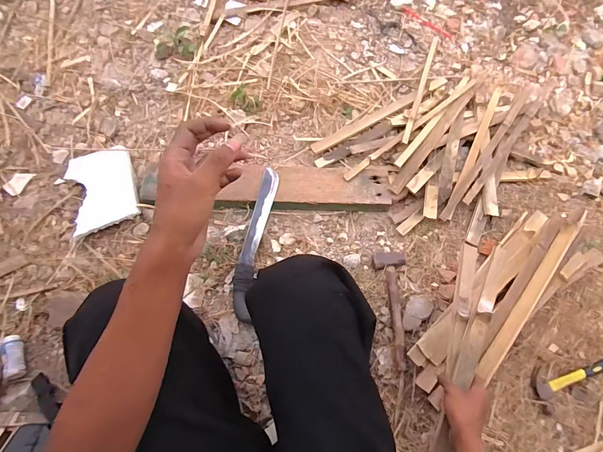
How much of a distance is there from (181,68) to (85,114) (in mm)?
332

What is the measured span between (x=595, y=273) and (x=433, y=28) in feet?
3.15

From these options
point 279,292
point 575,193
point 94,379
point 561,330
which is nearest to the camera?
point 94,379

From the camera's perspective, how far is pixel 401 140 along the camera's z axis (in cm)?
96.1

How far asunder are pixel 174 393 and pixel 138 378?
0.15 m

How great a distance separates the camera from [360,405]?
0.44m

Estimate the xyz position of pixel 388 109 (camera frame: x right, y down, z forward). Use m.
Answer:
(0.278, -0.370, 1.080)

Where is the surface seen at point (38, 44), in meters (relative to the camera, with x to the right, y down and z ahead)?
(-0.903, -0.627, 1.257)

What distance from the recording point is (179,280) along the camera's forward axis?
1.138ft

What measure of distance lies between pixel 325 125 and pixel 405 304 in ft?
1.92

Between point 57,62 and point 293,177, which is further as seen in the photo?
point 57,62

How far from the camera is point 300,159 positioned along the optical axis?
3.395 ft

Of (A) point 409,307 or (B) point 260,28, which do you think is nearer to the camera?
(A) point 409,307

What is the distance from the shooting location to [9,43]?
1.27m

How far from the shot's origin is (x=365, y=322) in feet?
1.50

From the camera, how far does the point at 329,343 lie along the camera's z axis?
45.3 cm

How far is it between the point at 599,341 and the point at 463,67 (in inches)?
36.19

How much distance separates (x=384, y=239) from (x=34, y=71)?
1.26 m

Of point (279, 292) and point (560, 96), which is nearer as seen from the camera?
point (279, 292)

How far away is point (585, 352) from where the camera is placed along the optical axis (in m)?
0.79

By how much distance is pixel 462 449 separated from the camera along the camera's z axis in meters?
0.50

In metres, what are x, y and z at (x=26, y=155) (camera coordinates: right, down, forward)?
(-0.810, -0.209, 1.080)

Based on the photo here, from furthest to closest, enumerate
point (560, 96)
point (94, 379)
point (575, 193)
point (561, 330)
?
point (560, 96) > point (575, 193) > point (561, 330) > point (94, 379)
